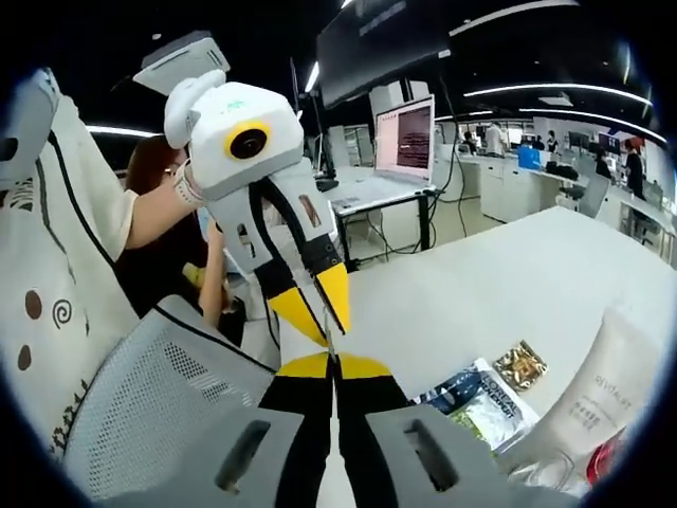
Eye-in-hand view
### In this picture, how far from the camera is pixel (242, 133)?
10 centimeters

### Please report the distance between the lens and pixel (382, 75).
43 centimeters

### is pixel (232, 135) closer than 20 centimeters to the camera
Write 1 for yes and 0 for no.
1

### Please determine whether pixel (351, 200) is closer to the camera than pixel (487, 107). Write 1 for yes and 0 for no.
1

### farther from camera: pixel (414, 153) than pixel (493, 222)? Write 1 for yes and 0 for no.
0

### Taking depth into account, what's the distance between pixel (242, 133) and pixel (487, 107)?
569 centimeters

